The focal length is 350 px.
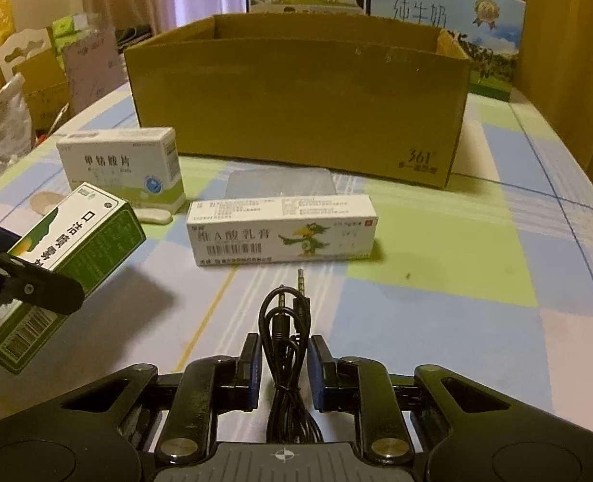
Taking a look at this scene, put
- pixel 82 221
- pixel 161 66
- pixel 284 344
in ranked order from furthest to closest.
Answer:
pixel 161 66 > pixel 82 221 > pixel 284 344

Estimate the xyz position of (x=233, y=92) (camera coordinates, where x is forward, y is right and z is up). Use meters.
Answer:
(0.320, -0.058, 0.142)

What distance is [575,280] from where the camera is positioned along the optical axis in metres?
0.24

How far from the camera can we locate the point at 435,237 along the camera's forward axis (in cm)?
27.9

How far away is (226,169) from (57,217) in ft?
0.67

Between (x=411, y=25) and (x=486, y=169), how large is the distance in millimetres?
217

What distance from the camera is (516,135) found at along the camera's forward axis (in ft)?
1.46

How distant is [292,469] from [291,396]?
0.08 meters

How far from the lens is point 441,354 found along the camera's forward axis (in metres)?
0.20

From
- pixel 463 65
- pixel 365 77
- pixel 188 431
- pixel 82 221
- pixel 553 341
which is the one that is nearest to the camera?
pixel 188 431

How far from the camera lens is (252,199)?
0.809ft

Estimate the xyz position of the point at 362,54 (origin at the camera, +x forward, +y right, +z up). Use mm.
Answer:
(267, 55, 154)

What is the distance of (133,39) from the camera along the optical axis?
1.32 metres

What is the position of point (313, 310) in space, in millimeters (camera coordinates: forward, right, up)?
(225, 11, -44)

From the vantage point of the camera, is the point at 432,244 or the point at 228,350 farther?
the point at 432,244

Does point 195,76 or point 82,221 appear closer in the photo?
point 82,221

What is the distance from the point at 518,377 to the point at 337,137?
9.90 inches

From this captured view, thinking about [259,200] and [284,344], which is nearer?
[284,344]

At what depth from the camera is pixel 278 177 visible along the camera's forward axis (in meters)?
0.34

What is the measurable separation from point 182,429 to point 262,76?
1.000 ft

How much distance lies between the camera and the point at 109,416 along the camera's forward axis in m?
0.06

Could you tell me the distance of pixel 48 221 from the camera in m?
0.18

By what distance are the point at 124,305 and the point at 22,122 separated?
1169 mm
